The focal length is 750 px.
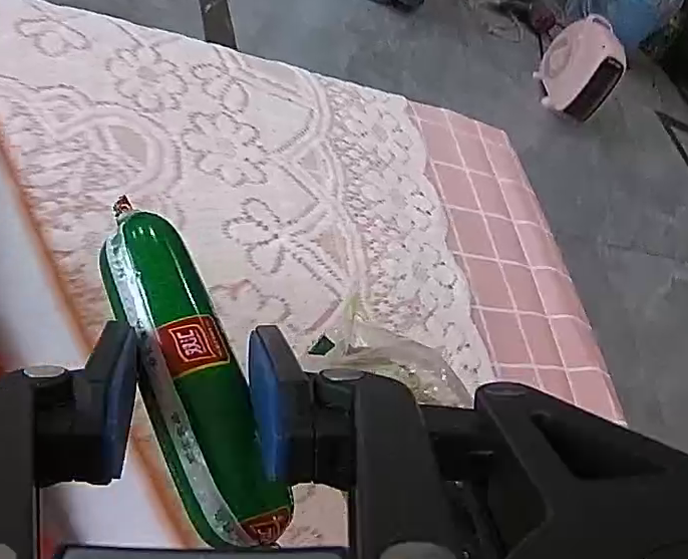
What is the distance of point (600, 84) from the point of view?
1717 mm

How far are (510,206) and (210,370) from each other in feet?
1.732

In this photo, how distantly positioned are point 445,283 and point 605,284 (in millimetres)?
1083

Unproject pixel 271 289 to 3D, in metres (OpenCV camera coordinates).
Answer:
(-0.043, 0.006, 0.442)

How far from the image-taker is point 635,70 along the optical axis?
2391 millimetres

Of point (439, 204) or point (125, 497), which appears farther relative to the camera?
point (439, 204)

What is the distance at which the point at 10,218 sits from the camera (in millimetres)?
252

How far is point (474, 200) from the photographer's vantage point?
2.018ft

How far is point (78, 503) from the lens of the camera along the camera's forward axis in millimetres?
255

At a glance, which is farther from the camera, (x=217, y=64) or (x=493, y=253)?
(x=493, y=253)

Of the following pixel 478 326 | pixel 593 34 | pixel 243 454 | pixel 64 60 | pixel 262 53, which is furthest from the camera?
pixel 593 34

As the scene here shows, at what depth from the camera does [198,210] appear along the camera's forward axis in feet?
1.460

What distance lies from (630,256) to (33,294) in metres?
1.577

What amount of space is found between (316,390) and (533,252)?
53.2cm

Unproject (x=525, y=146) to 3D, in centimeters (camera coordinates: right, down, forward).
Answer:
(41.2, -28.5, 163.0)

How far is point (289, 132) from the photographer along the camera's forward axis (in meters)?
0.532

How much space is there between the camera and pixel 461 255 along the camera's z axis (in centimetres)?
56.2

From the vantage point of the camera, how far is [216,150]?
482mm

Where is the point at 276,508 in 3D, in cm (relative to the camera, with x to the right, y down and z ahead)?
(-1.2, 4.7, 14.7)

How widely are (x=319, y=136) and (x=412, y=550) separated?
1.636 ft

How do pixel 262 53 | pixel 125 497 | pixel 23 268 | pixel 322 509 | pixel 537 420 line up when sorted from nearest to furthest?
pixel 537 420 → pixel 125 497 → pixel 23 268 → pixel 322 509 → pixel 262 53

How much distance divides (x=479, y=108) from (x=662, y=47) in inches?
55.77
